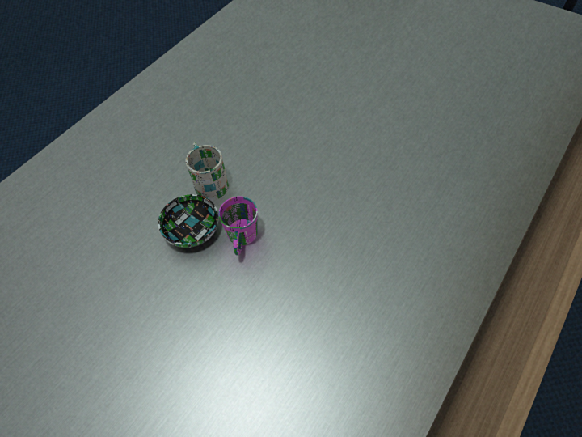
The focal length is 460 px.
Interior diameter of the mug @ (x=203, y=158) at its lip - 7.0 cm
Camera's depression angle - 57 deg
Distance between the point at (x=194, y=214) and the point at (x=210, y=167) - 11.9 cm
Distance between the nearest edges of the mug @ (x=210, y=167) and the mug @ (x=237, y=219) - 6.8 cm
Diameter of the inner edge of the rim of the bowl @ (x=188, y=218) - 11.9 cm
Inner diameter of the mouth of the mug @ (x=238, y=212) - 7.4 cm
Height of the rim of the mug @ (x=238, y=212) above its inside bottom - 7.4 cm
